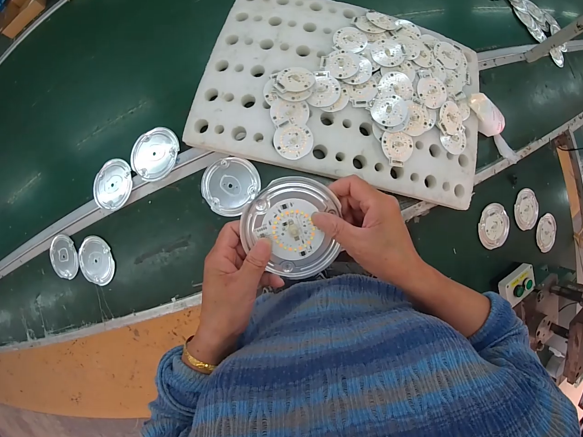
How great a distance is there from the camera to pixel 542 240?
56.2cm

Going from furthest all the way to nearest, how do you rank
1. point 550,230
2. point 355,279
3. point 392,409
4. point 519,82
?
point 550,230 > point 519,82 > point 355,279 > point 392,409

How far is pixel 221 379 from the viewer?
8.21 inches

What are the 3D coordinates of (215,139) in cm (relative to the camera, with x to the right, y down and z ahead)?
(-13.2, -13.4, 46.1)

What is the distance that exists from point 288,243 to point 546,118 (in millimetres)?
813

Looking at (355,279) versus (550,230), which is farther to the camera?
(550,230)

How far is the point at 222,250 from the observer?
0.910 ft

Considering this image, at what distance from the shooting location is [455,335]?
0.679ft

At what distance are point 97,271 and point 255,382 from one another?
1.669ft

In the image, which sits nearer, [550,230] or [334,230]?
[334,230]

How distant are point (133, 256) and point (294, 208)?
0.408 metres

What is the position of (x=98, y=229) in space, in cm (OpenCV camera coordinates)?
(-41.8, 3.1, 50.9)

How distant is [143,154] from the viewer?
49.8cm

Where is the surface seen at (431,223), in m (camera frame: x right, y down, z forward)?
(0.297, 0.015, 0.552)

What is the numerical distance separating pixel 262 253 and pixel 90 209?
1.538 ft

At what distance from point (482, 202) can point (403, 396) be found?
557 millimetres

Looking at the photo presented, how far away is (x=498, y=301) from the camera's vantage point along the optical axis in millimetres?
271

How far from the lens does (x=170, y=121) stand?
49.1 cm

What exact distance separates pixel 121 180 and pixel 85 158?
13.0 cm

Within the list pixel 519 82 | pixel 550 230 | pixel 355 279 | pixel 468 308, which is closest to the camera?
pixel 468 308

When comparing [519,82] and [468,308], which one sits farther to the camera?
[519,82]

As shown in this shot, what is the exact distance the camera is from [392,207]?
0.260 m

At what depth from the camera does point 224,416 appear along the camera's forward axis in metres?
0.178
